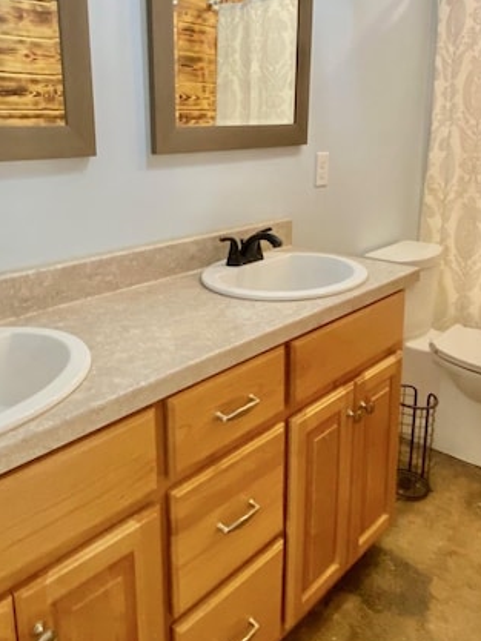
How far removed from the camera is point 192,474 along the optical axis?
1.03 metres

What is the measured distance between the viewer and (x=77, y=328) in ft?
3.54

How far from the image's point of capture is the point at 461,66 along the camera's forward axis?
7.11 feet

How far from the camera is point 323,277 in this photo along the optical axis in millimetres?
1573

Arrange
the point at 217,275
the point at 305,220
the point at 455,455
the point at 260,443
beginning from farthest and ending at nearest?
the point at 455,455
the point at 305,220
the point at 217,275
the point at 260,443

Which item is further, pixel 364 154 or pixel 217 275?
pixel 364 154

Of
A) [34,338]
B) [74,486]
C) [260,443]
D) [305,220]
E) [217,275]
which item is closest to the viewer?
[74,486]

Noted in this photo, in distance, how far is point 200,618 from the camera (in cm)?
113

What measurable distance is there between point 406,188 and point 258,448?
159cm

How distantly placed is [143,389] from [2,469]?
9.2 inches

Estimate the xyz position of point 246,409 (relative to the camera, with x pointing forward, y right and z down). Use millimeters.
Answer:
(1087, 5, 160)

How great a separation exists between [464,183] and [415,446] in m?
1.09

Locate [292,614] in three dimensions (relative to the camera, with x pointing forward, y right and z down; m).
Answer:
(1.41, 0.11, 0.67)

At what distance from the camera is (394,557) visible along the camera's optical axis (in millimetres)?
1830

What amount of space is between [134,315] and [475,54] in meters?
1.87

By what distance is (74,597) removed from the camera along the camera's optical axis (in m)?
0.87

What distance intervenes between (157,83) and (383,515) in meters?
1.35

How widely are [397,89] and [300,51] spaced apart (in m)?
0.67

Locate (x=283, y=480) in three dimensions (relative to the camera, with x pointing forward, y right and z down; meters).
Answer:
(1.26, 0.08, 0.33)

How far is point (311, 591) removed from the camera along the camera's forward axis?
1.45 m

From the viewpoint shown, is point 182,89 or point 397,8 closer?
point 182,89

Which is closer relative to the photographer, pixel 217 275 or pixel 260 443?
pixel 260 443

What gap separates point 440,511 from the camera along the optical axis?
2023 mm
